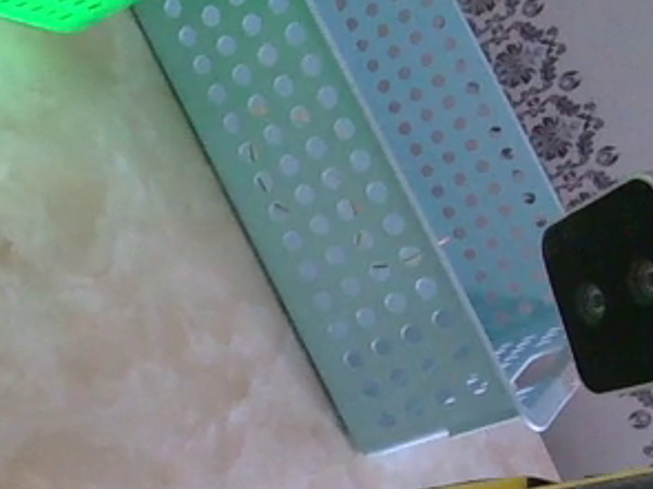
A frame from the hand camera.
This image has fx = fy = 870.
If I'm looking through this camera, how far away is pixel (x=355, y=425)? Relative to the camera, pixel (x=355, y=425) sits at a depth of 397 millimetres.
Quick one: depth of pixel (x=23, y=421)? Pixel (x=23, y=421) is at a depth of 257 millimetres.
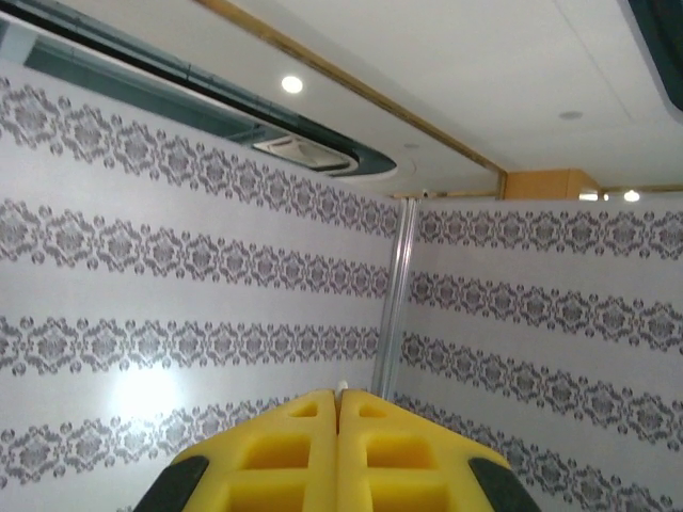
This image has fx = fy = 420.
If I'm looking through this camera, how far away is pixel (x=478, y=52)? Relative to the camera, pixel (x=478, y=52) sits at a depth of 2163 millimetres.
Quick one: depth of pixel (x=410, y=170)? Pixel (x=410, y=170) is at a depth of 4198 millimetres.
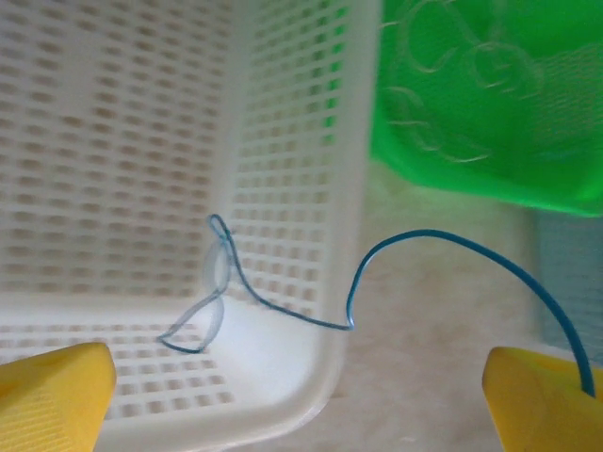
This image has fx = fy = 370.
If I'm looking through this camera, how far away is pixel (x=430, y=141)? Relative to the camera, pixel (x=430, y=141) sits at a depth of 369 millimetres.
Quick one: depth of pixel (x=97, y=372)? Pixel (x=97, y=372) is at a depth of 89 millimetres.
